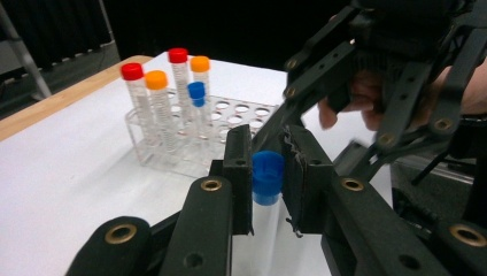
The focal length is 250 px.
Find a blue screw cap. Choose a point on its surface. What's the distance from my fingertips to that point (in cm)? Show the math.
Where the fingertips would meet: pixel (264, 155), depth: about 11.4 cm
Blue screw cap: pixel (267, 177), depth: about 9.1 cm
Forward = object depth - fingertip depth = 9.1 - 11.4 = -2.3 cm
Right of the fingertips: about -0.1 cm
Down from the fingertips: about 0.7 cm
Distance = sqrt(forward^2 + right^2 + down^2) = sqrt((-2.3)^2 + (-0.1)^2 + 0.7^2) = 2.4 cm
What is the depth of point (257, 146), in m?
0.145
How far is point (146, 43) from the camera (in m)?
1.393
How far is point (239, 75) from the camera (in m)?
0.514
